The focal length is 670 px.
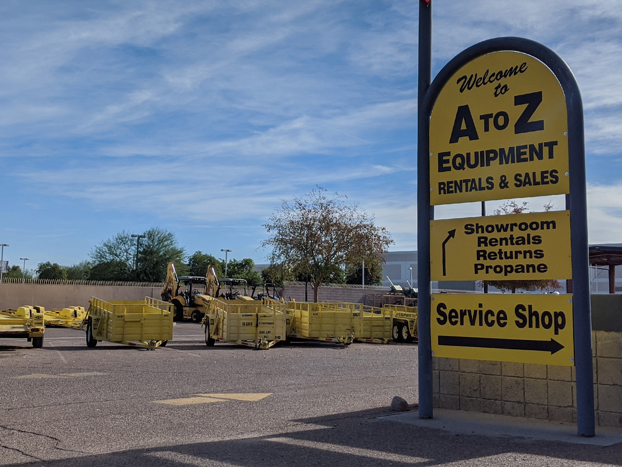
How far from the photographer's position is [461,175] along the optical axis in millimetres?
7797

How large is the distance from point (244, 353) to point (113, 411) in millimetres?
10302

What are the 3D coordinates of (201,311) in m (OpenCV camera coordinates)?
(-5.85, 4.20, 36.64)

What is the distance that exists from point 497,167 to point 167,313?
14.8 m

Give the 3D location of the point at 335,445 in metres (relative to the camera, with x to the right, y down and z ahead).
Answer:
(0.23, 2.01, 6.40)

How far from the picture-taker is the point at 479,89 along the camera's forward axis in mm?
7813

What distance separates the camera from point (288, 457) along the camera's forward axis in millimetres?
5901

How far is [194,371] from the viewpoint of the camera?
45.5 ft

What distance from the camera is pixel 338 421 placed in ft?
25.4

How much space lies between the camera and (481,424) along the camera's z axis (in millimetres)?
7337

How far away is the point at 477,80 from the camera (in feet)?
25.7

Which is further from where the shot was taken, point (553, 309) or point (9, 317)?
point (9, 317)

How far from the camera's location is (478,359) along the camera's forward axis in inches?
300

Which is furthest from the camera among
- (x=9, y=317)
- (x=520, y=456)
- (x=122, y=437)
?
(x=9, y=317)

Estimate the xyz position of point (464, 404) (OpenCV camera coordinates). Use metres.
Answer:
(1.88, 2.10, 8.18)

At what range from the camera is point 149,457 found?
5926mm

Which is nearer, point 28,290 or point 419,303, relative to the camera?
point 419,303

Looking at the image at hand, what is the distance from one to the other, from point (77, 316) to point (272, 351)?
18602 mm

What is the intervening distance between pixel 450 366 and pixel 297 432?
7.60ft

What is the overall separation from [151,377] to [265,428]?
580cm

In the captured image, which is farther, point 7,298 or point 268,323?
point 7,298

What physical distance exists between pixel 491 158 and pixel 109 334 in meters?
15.3

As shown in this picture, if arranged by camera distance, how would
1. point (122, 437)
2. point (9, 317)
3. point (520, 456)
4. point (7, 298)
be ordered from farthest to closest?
1. point (7, 298)
2. point (9, 317)
3. point (122, 437)
4. point (520, 456)
